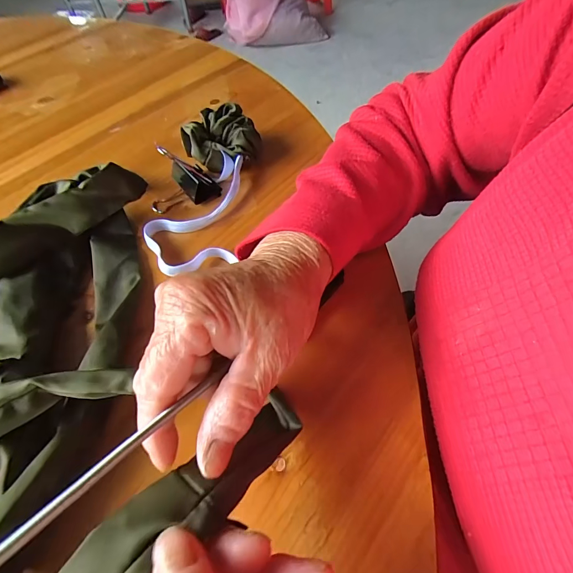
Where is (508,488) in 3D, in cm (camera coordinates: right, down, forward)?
(10.0, 9.1, 15.6)

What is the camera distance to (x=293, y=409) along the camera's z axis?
0.216 meters

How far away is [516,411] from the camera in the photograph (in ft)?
0.534

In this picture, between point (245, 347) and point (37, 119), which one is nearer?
point (245, 347)

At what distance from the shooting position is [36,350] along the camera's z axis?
22.7 cm

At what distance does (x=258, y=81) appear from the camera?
461 millimetres

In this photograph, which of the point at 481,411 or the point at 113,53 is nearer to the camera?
the point at 481,411

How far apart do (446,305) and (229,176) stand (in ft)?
0.791

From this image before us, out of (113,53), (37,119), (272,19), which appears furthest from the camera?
(272,19)

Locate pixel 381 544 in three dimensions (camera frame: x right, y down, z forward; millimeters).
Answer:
(49, 132, 177)

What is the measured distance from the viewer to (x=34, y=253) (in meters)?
0.276

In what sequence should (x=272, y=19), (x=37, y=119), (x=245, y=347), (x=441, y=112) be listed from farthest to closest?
1. (x=272, y=19)
2. (x=37, y=119)
3. (x=441, y=112)
4. (x=245, y=347)

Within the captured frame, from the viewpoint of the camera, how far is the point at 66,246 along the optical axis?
28.9 centimetres

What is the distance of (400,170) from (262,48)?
7.089 ft

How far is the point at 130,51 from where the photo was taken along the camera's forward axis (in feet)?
1.813

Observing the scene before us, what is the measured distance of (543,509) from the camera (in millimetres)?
142

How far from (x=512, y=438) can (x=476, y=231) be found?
11.0 cm

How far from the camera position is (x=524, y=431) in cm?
15.7

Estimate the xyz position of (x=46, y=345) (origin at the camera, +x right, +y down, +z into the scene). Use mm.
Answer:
(-162, 40, 234)

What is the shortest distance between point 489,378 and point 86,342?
0.265 m

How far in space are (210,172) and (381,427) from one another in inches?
11.25

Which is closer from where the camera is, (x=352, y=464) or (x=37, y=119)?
(x=352, y=464)

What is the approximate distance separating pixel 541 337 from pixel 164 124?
1.413 ft
